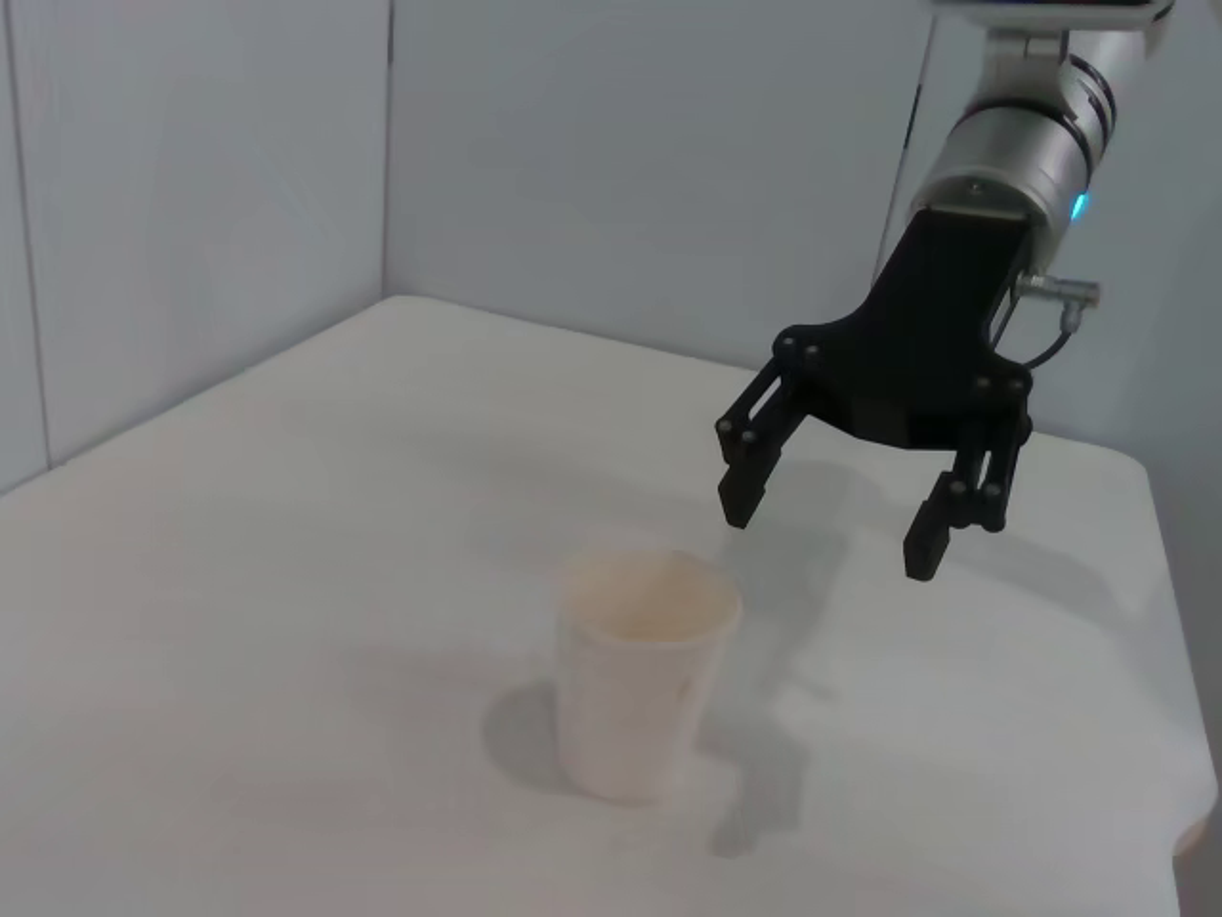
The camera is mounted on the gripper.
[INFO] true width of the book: no book in this image
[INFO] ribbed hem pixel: can't see any ribbed hem
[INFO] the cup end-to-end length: 9.9 cm
